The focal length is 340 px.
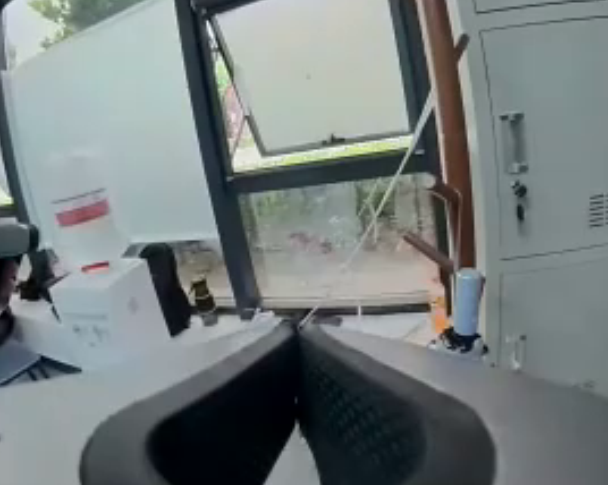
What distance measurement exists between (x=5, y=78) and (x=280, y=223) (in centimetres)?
229.1

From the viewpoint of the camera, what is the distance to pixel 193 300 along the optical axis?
175.7cm

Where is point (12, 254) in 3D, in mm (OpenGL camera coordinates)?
(-245, -23, -242)

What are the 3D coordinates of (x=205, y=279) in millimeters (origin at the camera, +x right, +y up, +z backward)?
(-498, -200, -1737)

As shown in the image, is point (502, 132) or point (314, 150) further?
point (314, 150)

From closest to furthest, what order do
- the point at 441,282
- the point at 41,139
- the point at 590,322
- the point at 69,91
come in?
the point at 590,322 → the point at 441,282 → the point at 69,91 → the point at 41,139

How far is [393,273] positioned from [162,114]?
136.8 centimetres

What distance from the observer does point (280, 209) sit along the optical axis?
5.366 feet

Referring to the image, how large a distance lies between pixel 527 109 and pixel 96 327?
1.51 meters

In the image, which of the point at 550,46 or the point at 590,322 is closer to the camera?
the point at 550,46

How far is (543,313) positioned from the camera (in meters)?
0.65

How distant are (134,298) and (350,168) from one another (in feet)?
3.37

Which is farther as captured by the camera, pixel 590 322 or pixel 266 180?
pixel 266 180

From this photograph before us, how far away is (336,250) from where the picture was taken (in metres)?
1.66

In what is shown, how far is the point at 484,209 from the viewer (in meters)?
0.60

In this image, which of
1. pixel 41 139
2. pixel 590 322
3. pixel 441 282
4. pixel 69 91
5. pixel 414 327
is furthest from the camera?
pixel 41 139

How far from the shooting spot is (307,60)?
1.35m

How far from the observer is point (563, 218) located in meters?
0.57

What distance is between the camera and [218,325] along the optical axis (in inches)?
69.35

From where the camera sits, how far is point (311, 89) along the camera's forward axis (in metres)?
1.41

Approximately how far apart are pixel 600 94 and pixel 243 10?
142.5 cm

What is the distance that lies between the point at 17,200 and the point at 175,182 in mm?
1451

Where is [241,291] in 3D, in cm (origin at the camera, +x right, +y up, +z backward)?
(-30.6, -24.7, -171.7)
